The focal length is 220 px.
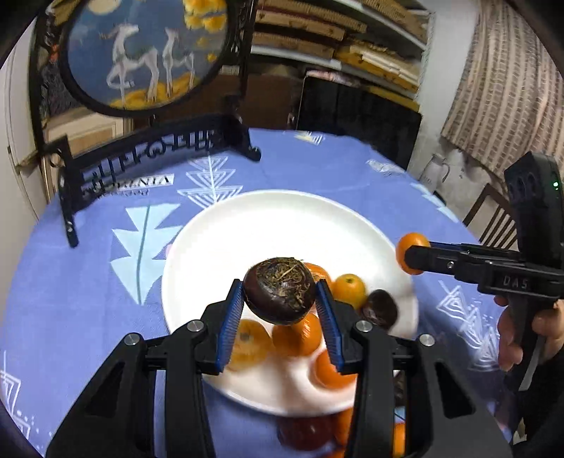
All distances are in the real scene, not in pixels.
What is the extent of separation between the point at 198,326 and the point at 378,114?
4.939 feet

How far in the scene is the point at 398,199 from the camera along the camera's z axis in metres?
0.412

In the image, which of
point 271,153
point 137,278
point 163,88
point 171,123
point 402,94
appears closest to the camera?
point 137,278

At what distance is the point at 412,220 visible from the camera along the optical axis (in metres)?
0.365

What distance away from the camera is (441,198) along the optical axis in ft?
4.115

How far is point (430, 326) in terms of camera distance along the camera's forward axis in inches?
8.15

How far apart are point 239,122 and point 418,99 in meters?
1.680

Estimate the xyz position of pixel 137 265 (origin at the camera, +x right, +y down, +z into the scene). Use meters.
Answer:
(-0.161, 0.038, 0.206)

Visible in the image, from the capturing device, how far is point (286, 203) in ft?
0.946

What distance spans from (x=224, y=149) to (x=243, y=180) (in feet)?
0.462

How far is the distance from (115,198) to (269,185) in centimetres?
26.9

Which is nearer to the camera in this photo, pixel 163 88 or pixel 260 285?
pixel 260 285

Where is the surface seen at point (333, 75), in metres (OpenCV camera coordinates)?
(0.325, -0.937, 1.024)

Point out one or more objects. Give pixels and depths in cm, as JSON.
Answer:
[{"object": "tablecloth", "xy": [310, 176], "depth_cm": 41.8}, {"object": "plate", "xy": [268, 226], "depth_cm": 27.3}, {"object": "dark purple-brown fruit", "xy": [278, 291], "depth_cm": 10.5}]

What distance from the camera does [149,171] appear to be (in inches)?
13.42

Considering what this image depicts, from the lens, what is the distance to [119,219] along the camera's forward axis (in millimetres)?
249

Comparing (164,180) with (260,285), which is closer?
(260,285)

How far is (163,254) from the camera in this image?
8.86 inches
